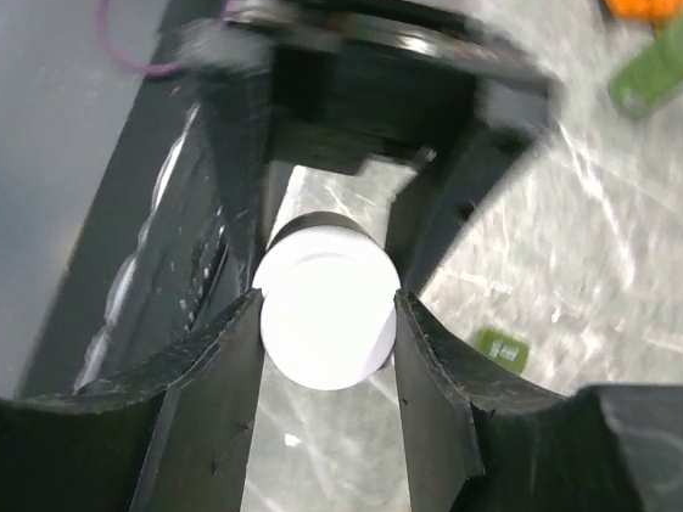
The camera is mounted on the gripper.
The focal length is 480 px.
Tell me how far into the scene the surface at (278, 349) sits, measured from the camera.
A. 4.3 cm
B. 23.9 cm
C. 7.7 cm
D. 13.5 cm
D. 13.5 cm
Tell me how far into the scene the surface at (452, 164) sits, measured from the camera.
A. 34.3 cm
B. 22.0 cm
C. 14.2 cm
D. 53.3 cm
C. 14.2 cm
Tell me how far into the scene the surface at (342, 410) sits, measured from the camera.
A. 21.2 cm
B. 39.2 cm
B. 39.2 cm
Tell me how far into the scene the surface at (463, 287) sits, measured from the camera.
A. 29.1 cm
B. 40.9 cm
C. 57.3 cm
B. 40.9 cm
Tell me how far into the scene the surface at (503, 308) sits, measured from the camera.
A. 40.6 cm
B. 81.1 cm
A. 40.6 cm
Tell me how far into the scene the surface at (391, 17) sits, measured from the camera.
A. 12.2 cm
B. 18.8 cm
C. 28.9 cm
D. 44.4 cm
A. 12.2 cm
